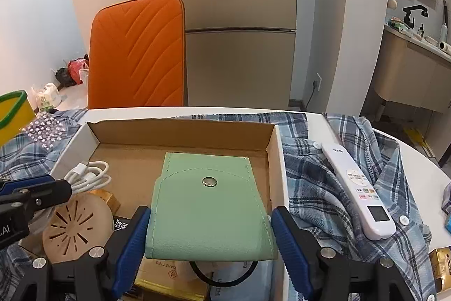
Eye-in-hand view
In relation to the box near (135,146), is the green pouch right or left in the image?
Right.

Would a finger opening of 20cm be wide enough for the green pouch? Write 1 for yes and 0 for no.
1

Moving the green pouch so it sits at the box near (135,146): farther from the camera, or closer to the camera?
Farther.

